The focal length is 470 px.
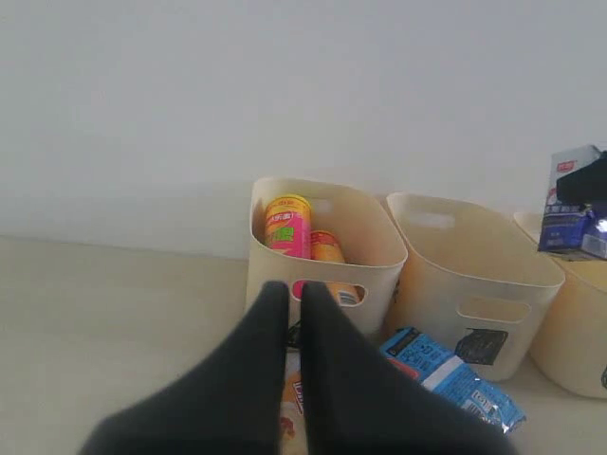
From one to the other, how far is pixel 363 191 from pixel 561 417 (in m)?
0.363

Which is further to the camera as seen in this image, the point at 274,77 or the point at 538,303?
the point at 274,77

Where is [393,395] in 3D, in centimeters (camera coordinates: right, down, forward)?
(1.3, 2.6, 6.6)

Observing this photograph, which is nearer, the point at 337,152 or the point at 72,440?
the point at 72,440

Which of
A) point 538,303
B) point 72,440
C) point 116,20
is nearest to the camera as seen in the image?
point 72,440

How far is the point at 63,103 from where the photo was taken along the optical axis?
2.047 ft

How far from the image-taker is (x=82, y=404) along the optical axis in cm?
43.8

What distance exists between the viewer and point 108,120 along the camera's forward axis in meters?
0.637

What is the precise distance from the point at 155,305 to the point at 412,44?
1.535 ft

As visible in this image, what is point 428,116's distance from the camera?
655 millimetres

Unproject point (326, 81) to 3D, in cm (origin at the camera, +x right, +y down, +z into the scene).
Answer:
(3.3, -16.8, 62.5)

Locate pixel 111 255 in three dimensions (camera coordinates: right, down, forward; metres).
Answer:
(-0.277, 0.071, 0.685)

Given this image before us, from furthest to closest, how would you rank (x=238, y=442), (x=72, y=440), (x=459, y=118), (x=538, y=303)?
(x=459, y=118) → (x=538, y=303) → (x=72, y=440) → (x=238, y=442)

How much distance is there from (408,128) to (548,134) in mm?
202

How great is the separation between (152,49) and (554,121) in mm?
555

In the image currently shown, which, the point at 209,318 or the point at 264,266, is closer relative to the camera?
the point at 264,266

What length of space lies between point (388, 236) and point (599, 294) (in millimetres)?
234

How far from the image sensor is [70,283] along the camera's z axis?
60.5 centimetres

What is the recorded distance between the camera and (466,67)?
623 mm

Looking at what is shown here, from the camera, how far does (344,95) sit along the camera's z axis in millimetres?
635

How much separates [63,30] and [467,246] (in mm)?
635

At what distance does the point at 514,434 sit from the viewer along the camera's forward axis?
49.4cm

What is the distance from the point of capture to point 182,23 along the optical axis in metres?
0.585
